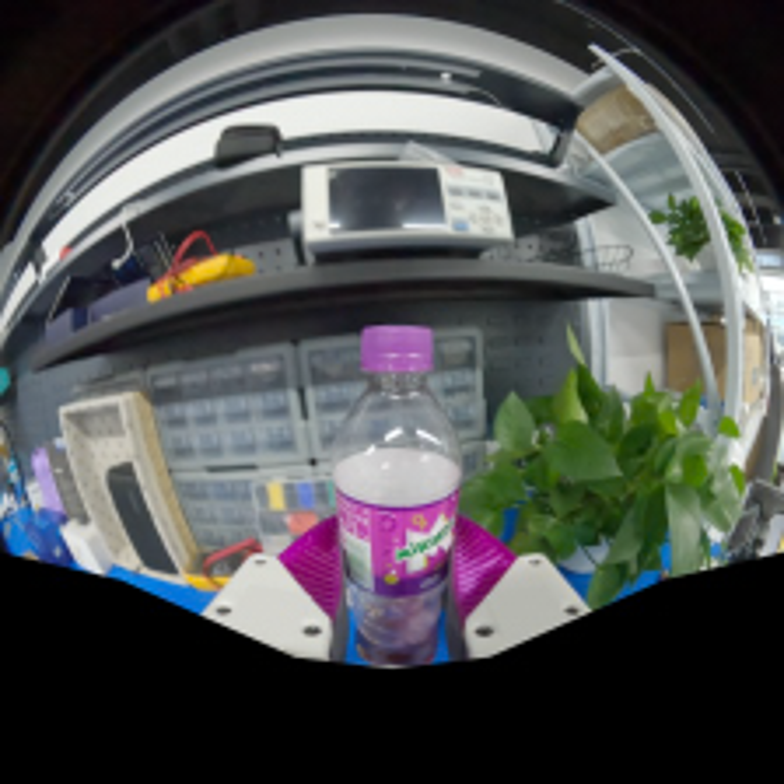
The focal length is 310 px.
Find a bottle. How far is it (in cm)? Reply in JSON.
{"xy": [397, 456], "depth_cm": 10.1}
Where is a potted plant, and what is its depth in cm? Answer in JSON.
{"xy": [582, 470], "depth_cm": 24.8}
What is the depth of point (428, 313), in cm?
60.7
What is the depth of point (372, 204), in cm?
24.1
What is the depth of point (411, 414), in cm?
10.7
